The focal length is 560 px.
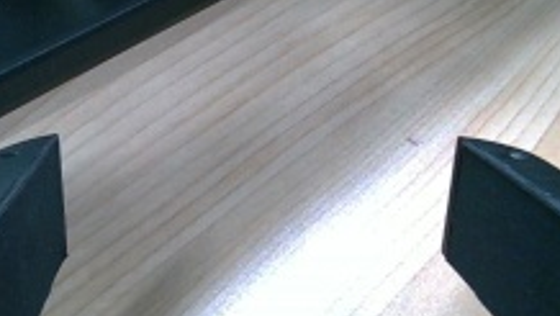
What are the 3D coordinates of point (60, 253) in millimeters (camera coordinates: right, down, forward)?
(-42, 18, 102)

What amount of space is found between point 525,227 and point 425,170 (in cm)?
9.9

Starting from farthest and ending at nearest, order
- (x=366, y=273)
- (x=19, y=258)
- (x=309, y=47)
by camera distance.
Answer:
(x=309, y=47) → (x=366, y=273) → (x=19, y=258)

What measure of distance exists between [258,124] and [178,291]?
6.6cm

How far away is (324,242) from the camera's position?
0.16 m

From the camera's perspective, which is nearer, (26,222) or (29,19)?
(26,222)

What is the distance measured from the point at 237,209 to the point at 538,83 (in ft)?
0.41

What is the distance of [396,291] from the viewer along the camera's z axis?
0.515ft

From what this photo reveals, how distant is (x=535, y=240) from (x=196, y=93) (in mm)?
134

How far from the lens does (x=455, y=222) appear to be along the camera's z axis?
10.8 centimetres

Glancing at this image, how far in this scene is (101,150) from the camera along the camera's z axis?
0.17 meters

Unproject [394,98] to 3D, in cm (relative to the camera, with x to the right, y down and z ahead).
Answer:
(4.0, -2.1, 20.5)

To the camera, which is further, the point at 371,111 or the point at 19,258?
the point at 371,111

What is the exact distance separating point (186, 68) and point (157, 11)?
2.6cm

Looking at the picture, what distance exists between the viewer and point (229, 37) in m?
0.22

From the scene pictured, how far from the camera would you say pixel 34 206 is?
85mm

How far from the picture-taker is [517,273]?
3.52 inches

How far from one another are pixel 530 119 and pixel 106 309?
0.506 feet

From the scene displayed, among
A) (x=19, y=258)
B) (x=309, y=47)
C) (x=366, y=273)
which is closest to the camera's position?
(x=19, y=258)

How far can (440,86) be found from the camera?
21.2 cm

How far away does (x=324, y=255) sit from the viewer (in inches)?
6.36

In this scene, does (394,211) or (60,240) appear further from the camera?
(394,211)

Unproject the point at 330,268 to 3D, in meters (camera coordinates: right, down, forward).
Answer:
(0.013, 0.030, 0.159)
